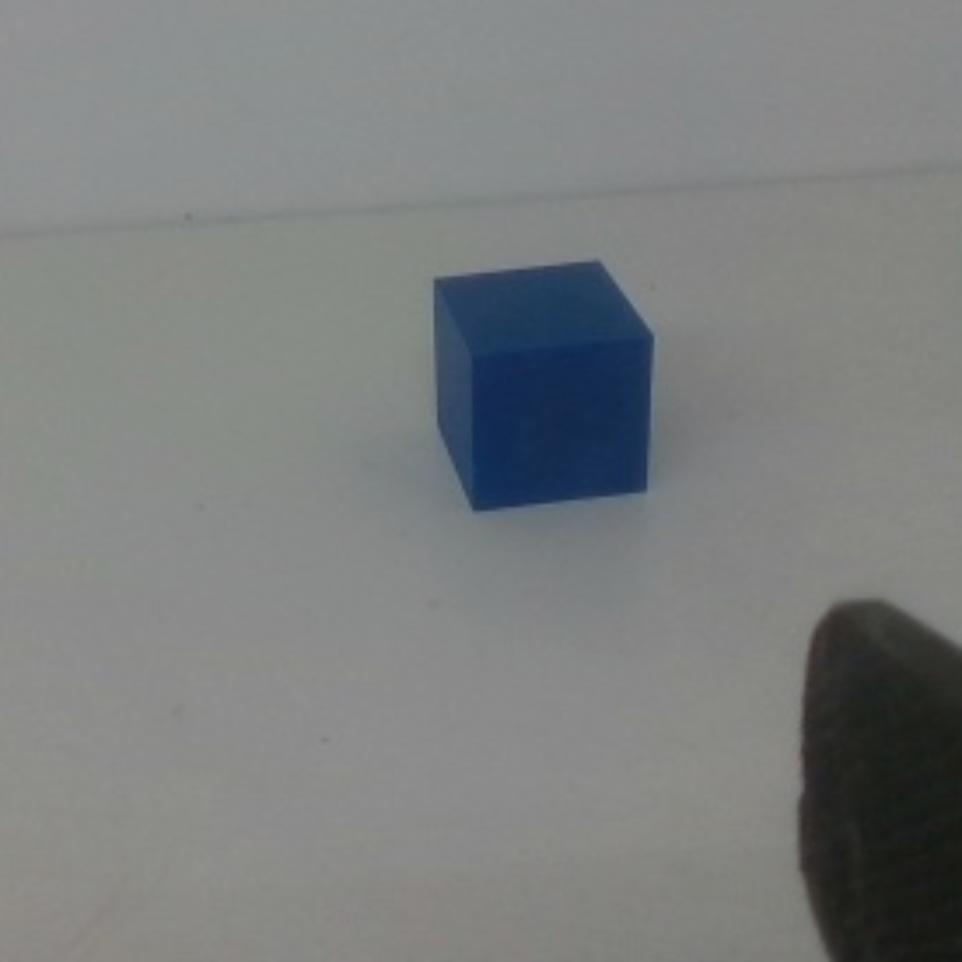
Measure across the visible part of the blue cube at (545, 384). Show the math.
Real span ≈ 6.9 cm
Edge pixels: (533, 267), (558, 503)
Span in the image = √((558 − 533)² + (503 − 267)²) = 237 px
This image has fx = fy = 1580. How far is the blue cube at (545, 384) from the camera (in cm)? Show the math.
Depth = focal length × real span / span in the image = 1580 × 6.9 / 237 = 46.0 cm
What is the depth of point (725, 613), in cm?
39.9
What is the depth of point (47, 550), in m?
0.448
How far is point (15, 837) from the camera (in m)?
0.350
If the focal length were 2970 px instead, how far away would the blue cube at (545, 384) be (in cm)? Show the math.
Depth = focal length × real span / span in the image = 2970 × 6.9 / 237 = 86.5 cm
